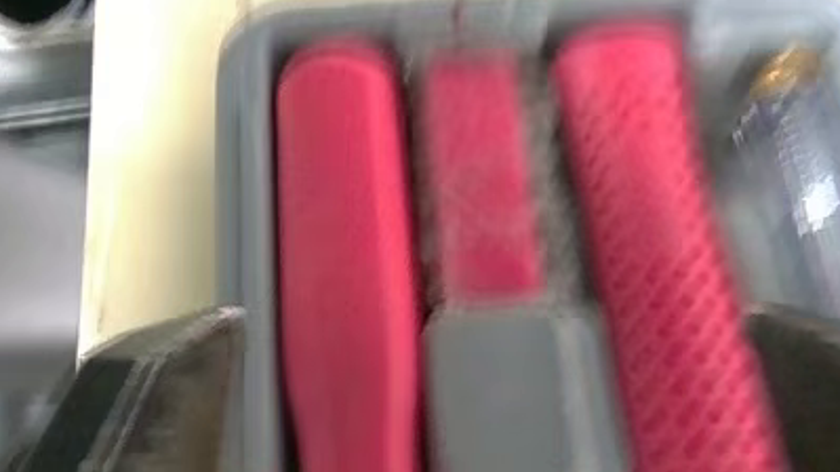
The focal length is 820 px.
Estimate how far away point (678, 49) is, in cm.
15.0
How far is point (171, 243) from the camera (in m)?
0.161
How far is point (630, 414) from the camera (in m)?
0.127
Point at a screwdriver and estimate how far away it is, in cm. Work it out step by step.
Location: (344, 211)
Opposite edges: (291, 418), (417, 412)
Size in the image = sqrt((417 - 291)^2 + (418 - 412)^2) = 126 px
Actual size ≈ 1.9 cm
Depth = focal length * actual size / size in the image = 820 * 1.9 / 126 = 12.4 cm
